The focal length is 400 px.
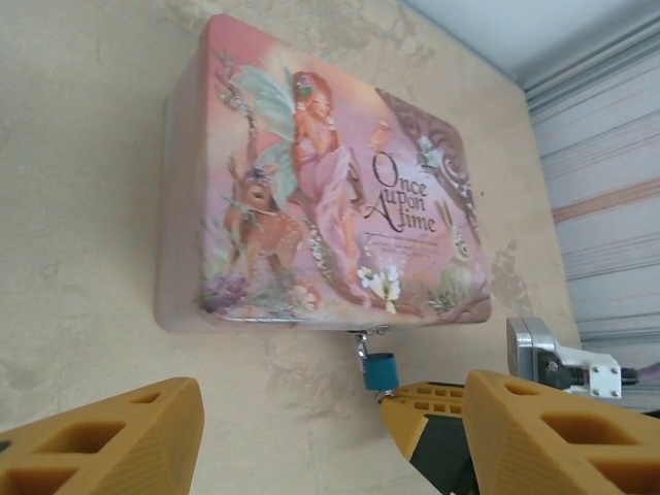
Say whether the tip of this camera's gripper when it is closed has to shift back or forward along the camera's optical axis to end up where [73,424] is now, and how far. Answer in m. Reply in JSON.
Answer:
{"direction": "back", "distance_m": 0.023}

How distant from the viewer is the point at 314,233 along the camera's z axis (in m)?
0.23

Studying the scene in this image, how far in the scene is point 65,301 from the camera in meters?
0.22

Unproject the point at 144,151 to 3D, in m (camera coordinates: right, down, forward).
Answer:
(-0.123, -0.064, 0.271)

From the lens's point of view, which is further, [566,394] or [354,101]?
[354,101]

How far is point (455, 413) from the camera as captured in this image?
276mm

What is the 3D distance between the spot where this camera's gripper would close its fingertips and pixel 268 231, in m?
0.13

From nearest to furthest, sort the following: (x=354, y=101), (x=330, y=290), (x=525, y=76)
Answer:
(x=330, y=290) → (x=354, y=101) → (x=525, y=76)

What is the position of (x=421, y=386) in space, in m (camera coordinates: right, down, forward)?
(0.073, 0.108, 0.306)

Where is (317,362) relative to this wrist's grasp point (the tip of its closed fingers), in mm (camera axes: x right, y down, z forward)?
(-8, 57, 219)

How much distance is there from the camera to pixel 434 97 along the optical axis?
0.53 meters

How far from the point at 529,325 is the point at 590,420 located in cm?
22.2

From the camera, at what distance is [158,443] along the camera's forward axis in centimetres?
7.2

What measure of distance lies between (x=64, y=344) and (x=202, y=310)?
0.10 metres

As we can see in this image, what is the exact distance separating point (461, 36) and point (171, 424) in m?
0.81

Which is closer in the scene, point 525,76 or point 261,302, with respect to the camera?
point 261,302

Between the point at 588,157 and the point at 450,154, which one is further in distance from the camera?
the point at 588,157

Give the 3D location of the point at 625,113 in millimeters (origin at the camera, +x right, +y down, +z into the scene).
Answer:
(503, -220, 668)

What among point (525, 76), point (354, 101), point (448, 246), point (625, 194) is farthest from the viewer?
point (525, 76)

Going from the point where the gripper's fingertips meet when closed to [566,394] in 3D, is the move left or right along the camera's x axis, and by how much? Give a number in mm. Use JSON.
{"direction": "right", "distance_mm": 46}

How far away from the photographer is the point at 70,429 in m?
0.07

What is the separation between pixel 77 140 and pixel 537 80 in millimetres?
825

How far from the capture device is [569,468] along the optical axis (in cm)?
5.5

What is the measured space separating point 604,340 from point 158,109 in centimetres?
73.0

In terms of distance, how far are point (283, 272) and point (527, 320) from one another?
18.2 cm

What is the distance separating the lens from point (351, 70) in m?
0.43

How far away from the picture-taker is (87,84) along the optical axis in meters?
0.26
